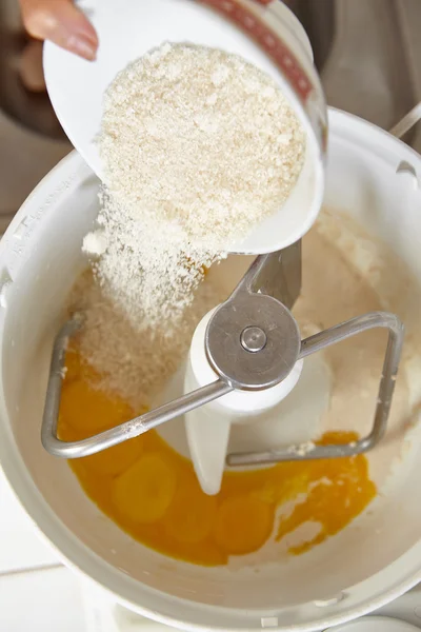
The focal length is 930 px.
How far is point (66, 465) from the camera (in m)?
0.53
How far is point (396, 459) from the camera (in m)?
0.55
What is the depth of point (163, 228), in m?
0.48
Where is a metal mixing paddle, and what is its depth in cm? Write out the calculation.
Position in the image: (243, 361)
Edges: (44, 412), (401, 323)
Span in pixels = √((401 − 44)² + (412 − 323)²) = 368 px
Real span ≈ 19.0 cm
Depth = focal length × real span / span in pixels = 930 × 19.0 / 368 = 48.0 cm
